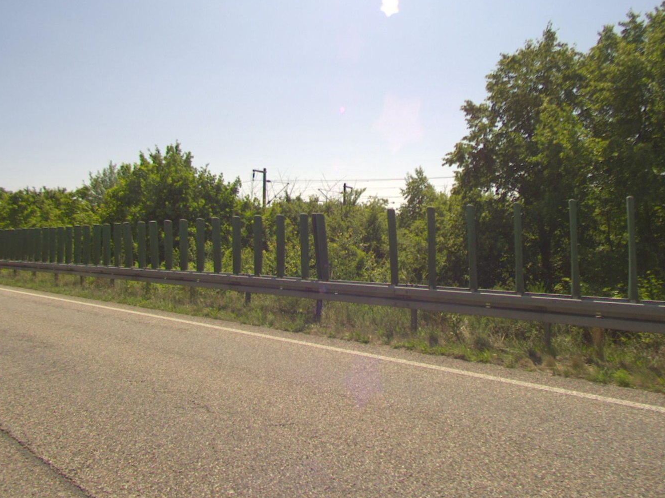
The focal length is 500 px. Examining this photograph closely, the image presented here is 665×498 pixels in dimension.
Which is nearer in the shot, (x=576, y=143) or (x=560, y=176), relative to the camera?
(x=576, y=143)

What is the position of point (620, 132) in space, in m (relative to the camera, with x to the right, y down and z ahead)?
(6.75, -2.66, 11.76)

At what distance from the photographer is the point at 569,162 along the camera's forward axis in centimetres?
1100

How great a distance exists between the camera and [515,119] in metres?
14.2

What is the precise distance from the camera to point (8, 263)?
36.0 feet

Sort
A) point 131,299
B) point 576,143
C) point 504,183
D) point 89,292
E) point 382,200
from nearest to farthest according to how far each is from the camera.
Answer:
1. point 576,143
2. point 131,299
3. point 89,292
4. point 504,183
5. point 382,200

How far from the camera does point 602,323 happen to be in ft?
19.2

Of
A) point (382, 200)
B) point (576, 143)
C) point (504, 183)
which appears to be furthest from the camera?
point (382, 200)

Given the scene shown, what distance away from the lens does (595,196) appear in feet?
46.7

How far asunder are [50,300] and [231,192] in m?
12.0

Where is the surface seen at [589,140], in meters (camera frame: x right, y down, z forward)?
(5.16, -2.12, 10.05)

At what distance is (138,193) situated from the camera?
24.3 meters

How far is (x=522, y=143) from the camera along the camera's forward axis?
15.1 meters

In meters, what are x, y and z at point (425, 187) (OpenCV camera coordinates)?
(4.76, -3.06, 25.61)

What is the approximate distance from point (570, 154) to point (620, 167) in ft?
3.86

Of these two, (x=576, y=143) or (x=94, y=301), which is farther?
(x=94, y=301)

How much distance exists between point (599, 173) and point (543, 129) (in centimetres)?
196

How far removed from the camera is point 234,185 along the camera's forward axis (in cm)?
2366

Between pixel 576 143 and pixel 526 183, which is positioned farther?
pixel 526 183

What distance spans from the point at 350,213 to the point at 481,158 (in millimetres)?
16568

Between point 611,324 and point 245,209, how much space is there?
18.9 meters

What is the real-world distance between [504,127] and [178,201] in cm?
1378

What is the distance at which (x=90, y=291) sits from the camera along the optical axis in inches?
542
